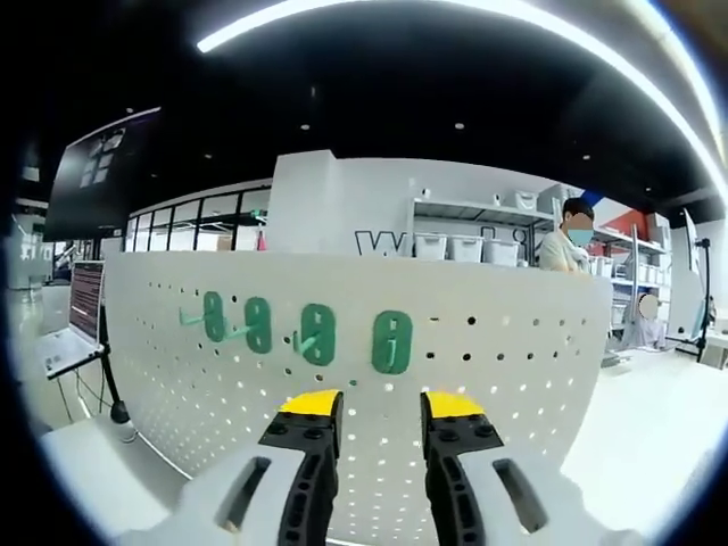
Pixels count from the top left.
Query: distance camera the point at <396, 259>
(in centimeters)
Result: about 15.4 centimeters
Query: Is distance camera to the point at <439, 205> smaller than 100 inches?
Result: yes
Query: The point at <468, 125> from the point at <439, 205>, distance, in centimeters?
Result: about 106.6 centimeters
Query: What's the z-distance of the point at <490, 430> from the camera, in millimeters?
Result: about 66 millimeters
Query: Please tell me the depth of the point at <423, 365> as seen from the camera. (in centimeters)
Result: about 15.3 centimeters
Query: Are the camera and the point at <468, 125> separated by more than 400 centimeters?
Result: no
